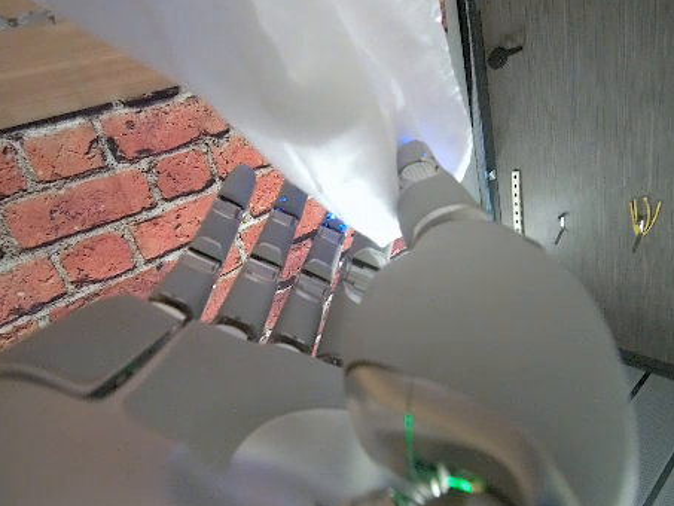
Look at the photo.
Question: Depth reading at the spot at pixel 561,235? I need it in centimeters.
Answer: 180.2

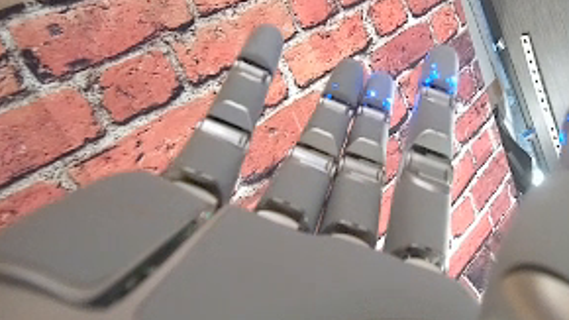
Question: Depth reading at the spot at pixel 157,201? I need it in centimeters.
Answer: 8.1

